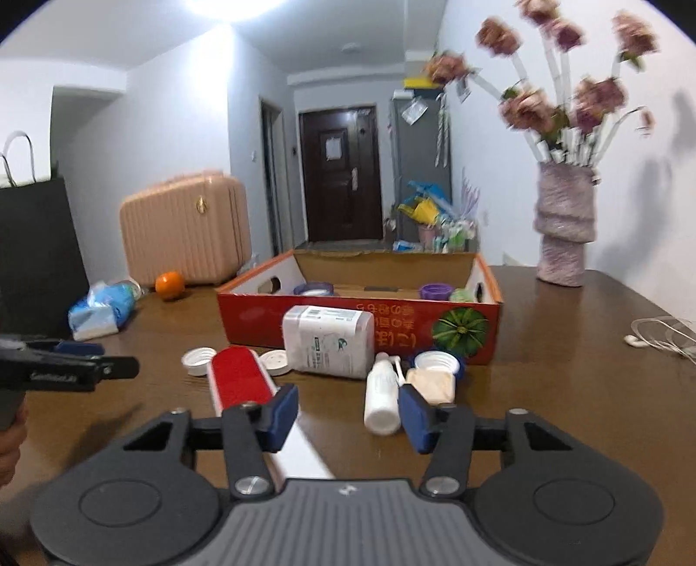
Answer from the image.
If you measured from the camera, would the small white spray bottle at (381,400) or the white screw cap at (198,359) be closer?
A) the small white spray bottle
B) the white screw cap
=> A
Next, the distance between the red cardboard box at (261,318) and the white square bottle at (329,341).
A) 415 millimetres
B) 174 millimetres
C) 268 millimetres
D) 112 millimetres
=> D
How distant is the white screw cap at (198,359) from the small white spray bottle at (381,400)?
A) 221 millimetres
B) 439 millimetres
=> A
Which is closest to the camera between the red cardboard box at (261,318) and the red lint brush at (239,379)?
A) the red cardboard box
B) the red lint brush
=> B
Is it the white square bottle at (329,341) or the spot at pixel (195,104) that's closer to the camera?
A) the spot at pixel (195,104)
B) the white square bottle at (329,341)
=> B
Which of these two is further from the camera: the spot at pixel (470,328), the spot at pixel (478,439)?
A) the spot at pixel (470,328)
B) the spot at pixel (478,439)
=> A
